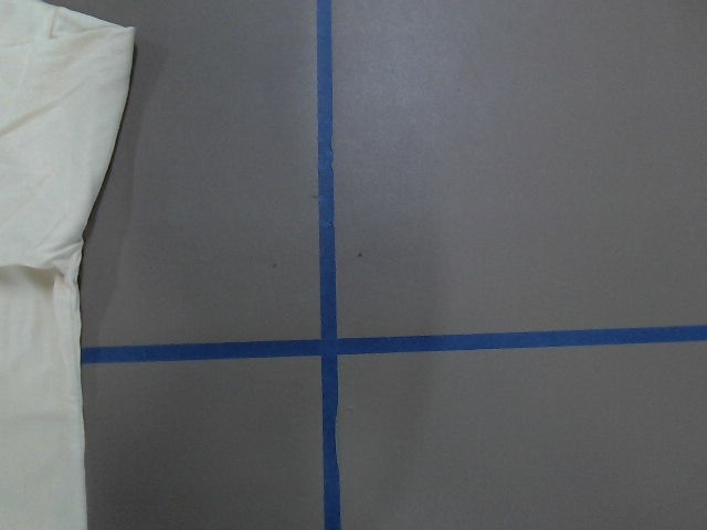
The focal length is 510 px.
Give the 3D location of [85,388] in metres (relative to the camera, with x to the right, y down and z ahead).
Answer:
(-0.162, 0.075, 0.307)

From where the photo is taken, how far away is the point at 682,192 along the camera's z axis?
1.109ft

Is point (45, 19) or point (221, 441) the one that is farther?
point (45, 19)

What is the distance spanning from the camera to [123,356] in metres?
0.31

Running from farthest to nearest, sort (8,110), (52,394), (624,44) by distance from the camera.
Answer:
(624,44)
(8,110)
(52,394)

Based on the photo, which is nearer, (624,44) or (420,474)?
(420,474)

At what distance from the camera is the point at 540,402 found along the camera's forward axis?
316 mm

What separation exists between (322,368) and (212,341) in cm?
6.9

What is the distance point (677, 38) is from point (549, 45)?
0.09 m

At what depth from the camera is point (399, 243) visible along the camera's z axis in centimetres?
32.7

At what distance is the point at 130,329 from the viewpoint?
313mm

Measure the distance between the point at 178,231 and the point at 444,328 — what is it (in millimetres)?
179

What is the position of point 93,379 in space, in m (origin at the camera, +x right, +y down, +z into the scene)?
(-0.158, 0.070, 0.308)

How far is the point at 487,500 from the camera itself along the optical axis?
1.009ft

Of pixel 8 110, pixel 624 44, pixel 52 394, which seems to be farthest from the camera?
pixel 624 44

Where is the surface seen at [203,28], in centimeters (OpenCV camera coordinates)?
(-10.1, -15.8, 34.2)

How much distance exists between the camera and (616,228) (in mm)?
333

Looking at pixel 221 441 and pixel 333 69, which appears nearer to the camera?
pixel 221 441

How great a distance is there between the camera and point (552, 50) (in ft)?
1.14

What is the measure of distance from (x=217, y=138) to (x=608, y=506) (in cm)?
33.5

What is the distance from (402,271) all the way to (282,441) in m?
0.13

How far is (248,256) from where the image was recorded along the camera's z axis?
32.2 centimetres

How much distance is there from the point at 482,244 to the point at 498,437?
0.12 metres
